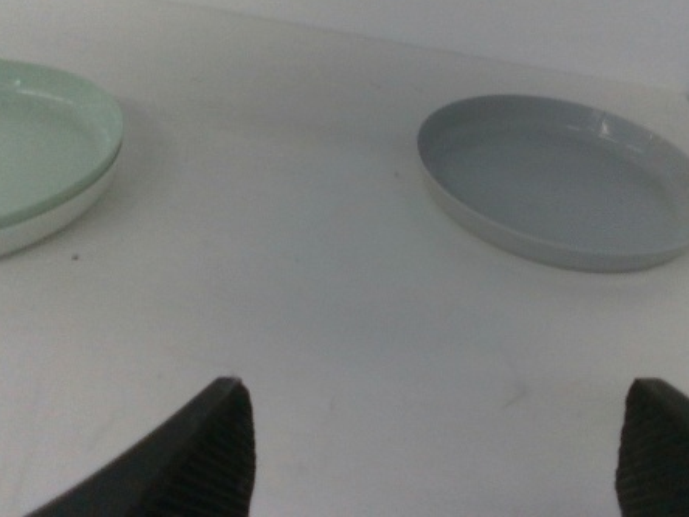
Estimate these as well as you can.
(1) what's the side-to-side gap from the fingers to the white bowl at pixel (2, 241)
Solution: 19.3cm to the left
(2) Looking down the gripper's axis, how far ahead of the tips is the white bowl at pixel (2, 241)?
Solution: 20.3cm
